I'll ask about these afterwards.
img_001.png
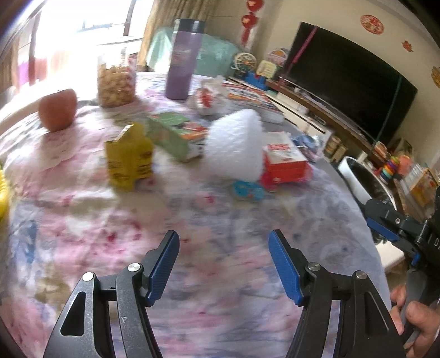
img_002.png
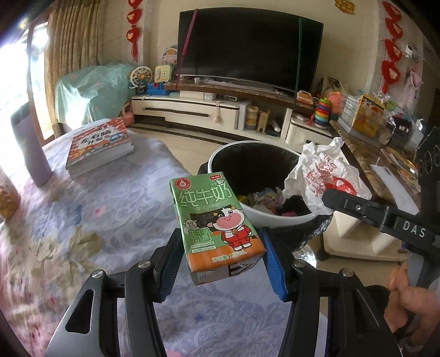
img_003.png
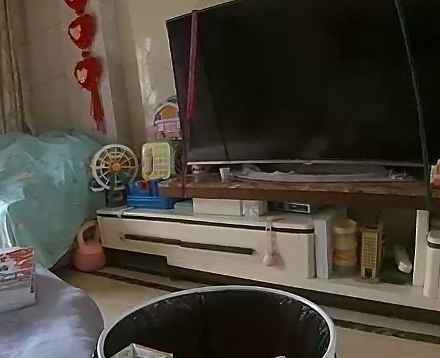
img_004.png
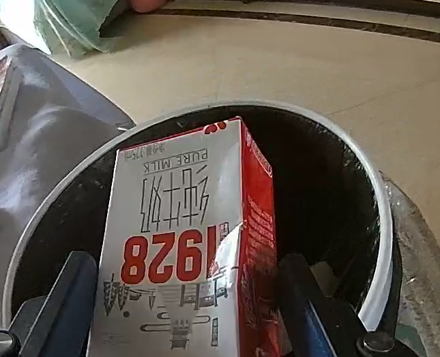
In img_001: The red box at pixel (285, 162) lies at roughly 20.1 cm from the camera.
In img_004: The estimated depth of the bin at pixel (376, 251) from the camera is 15.6 cm.
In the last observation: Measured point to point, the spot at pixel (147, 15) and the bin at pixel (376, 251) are 179.5 cm apart.
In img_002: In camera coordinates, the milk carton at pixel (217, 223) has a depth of 10.2 cm.
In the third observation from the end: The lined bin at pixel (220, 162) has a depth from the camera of 28.5 cm.
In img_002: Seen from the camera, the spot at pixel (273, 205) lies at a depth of 30.7 cm.
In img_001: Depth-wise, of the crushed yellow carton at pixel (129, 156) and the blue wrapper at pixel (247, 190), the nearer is the crushed yellow carton.
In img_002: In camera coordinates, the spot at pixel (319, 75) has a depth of 106.8 cm.
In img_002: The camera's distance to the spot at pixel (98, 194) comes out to 22.6 cm.
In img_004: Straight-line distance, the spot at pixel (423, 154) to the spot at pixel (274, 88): 45.7 cm.
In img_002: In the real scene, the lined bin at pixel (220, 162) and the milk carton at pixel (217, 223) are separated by 19.5 cm, point to point.
